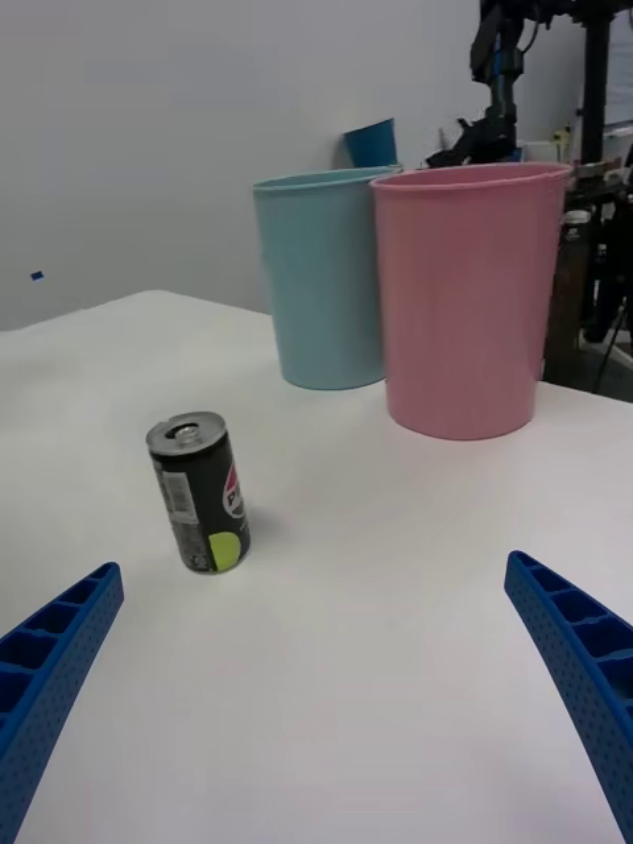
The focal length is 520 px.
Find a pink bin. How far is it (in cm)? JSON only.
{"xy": [467, 280], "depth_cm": 40.6}
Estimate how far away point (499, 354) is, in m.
0.436
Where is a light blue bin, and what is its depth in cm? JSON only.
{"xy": [317, 247], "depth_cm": 52.1}
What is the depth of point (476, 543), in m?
0.365
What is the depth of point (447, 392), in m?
0.462
